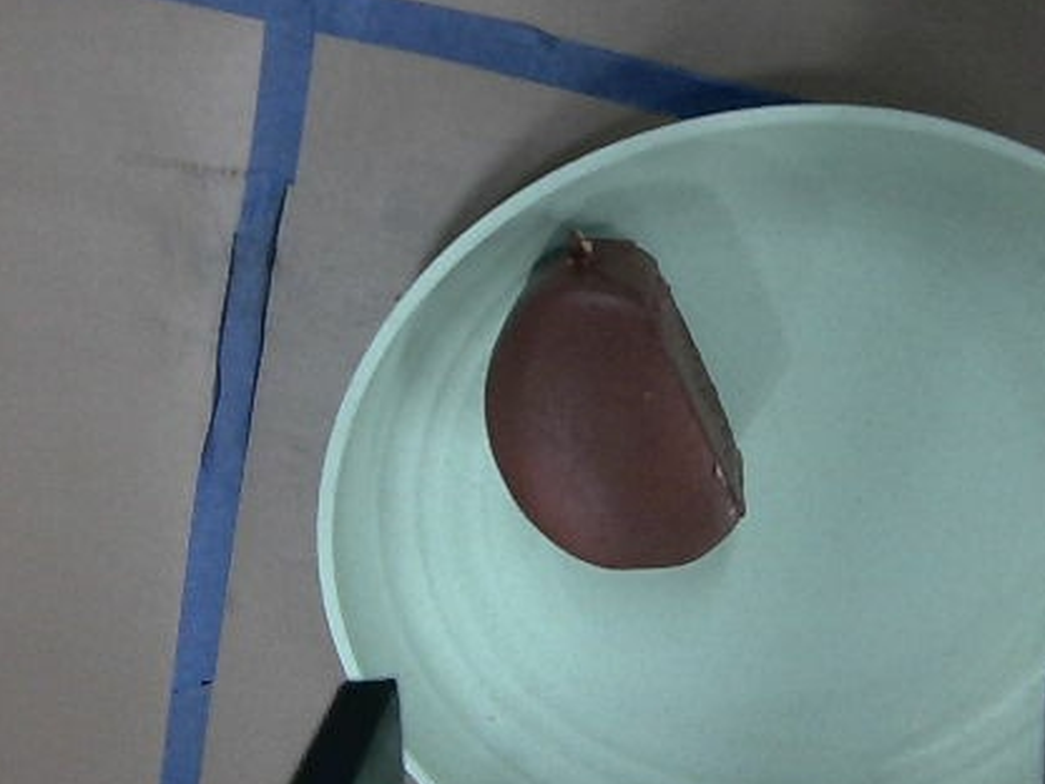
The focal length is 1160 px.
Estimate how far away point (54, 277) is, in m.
0.253
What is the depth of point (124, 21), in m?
0.234
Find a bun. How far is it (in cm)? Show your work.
Pixel: (609, 435)
Opposite edges: (533, 266), (669, 566)
Apparent size = √((669 − 533)² + (566 − 266)²) = 329 px
Physical size ≈ 6.4 cm
Distance from the camera = focal length × physical size ÷ apparent size = 1160 × 6.4 ÷ 329 = 22.6 cm
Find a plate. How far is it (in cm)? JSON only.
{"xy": [998, 441], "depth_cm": 25.6}
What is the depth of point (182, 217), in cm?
24.7
